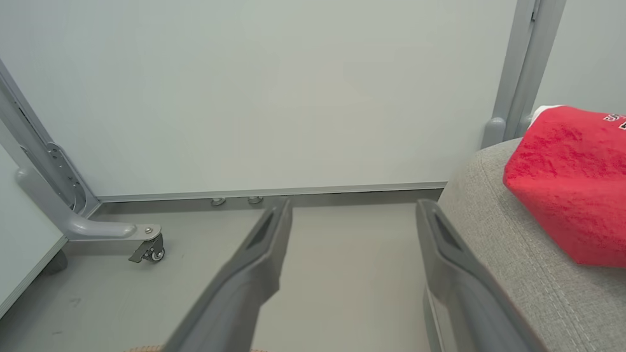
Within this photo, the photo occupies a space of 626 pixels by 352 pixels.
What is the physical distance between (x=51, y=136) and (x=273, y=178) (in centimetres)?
49.0

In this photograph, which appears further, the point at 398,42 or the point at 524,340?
the point at 398,42

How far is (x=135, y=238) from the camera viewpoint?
69.6 centimetres

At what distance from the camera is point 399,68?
0.56 meters

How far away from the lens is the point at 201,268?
2.269ft

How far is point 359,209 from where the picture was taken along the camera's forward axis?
0.77m

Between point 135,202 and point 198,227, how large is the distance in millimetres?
251

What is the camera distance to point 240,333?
0.07m

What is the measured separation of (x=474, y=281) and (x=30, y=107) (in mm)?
887

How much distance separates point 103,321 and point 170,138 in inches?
15.10

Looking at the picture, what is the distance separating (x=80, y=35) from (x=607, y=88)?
976mm

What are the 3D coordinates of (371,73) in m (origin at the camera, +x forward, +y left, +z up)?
(0.569, -0.110, 0.189)

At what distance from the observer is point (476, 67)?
54.1 cm

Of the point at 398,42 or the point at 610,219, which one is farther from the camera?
the point at 398,42

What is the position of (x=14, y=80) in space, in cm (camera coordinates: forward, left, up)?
(64.8, 58.8, 18.9)

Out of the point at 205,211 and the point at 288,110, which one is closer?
the point at 288,110

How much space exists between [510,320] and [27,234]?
82.8cm

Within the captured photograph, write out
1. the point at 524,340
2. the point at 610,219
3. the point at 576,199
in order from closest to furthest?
the point at 524,340 < the point at 610,219 < the point at 576,199

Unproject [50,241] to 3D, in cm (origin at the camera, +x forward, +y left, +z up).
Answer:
(67.7, 54.1, -13.7)

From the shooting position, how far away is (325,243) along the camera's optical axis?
0.70 m

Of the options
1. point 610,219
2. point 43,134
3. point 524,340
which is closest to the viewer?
point 524,340

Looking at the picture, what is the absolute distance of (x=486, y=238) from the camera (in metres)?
0.28

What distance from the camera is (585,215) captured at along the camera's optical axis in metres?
0.19
